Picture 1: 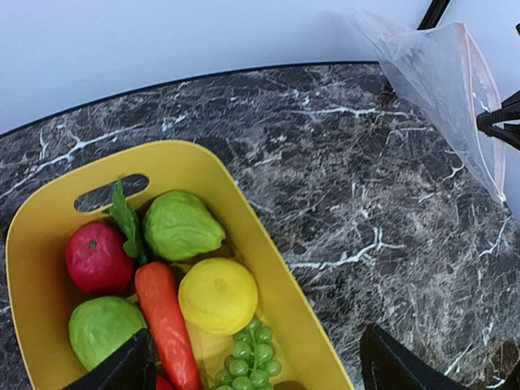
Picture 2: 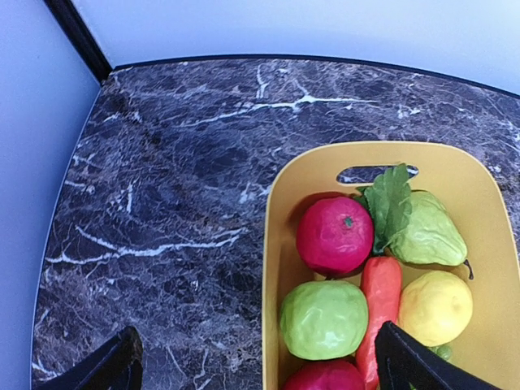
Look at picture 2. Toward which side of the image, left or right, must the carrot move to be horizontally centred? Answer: Left.
